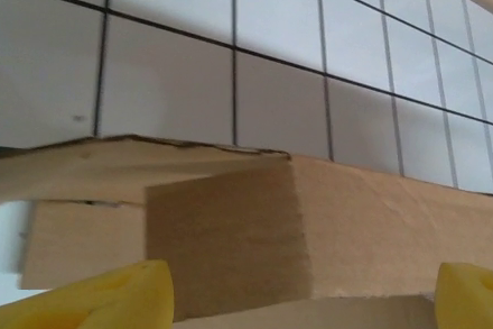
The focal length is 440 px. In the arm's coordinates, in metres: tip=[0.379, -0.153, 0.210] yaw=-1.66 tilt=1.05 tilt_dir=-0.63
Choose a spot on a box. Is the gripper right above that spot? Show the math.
Box: at (113, 202)
Where the gripper would land: (54, 291)
Gap right in the image ≈ 0.021 m
Gap up in the image ≈ 0.048 m
Image right, in the arm's axes = (cos(yaw), sin(yaw)) = (cos(-1.66), sin(-1.66)) = (-0.089, -0.996)
Image up, in the arm's axes = (-sin(yaw), cos(yaw)) = (0.996, -0.089)
Move = gap right · image right + gap up · image up = 0.021 · (-0.089, -0.996) + 0.048 · (0.996, -0.089) = (0.046, -0.025) m
New position = tip + move = (0.379, -0.153) + (0.046, -0.025) = (0.425, -0.178) m
Length of the move = √(0.046² + (-0.025)²) = 0.052 m
Lined up (within 0.02 m)? 0.052 ≥ 0.02, so no
